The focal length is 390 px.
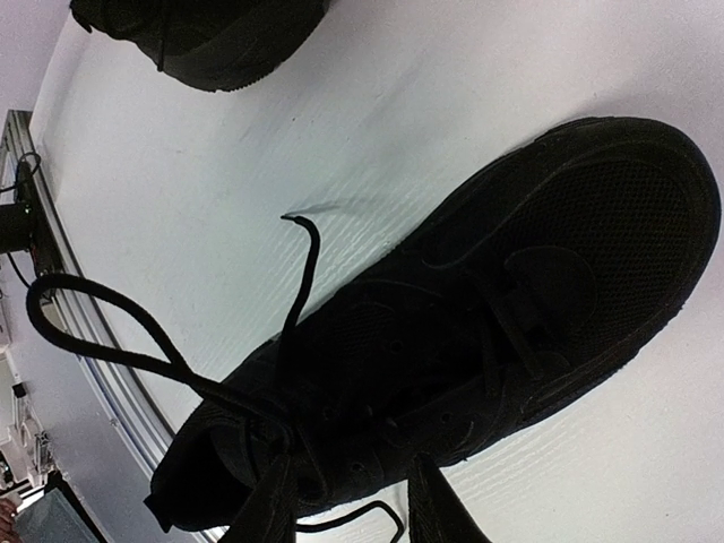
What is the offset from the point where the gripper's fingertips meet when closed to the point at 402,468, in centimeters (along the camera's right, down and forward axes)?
(1.3, 1.3, 2.1)

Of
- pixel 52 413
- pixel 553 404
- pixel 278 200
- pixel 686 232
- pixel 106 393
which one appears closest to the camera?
pixel 686 232

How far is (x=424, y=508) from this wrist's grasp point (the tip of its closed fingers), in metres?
0.026

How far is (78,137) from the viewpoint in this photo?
1.096ft

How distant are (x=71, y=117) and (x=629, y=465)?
1.888 feet

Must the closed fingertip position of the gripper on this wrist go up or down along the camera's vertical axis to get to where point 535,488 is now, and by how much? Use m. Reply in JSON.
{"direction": "down", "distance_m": 0.070}

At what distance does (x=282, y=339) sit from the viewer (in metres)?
0.144

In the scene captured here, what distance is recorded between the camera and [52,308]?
403 mm

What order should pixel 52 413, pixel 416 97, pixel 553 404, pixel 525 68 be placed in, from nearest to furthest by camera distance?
pixel 553 404 < pixel 525 68 < pixel 416 97 < pixel 52 413

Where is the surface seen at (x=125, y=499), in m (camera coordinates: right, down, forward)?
(-0.326, 0.324, 0.425)

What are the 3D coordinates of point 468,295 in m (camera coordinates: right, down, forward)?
(0.033, 0.007, 0.110)

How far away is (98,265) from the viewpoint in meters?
0.341

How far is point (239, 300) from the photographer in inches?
9.88

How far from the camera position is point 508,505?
0.616 feet

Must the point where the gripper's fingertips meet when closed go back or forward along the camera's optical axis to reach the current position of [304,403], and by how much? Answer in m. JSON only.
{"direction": "forward", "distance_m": 0.022}

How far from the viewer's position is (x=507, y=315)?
0.103m

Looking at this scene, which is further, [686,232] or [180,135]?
[180,135]

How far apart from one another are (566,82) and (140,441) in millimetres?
463

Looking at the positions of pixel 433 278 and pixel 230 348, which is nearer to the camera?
pixel 433 278

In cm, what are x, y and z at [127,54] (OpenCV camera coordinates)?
(-20.7, -19.9, 27.6)

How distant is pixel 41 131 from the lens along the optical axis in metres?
0.393

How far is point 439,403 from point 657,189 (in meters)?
0.091

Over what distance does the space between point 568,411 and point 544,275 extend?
11.0 cm

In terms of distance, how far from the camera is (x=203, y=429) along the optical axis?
155mm

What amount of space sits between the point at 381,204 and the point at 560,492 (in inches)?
7.40

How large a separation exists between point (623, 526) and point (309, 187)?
10.77 inches

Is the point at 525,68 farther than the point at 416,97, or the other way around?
the point at 416,97
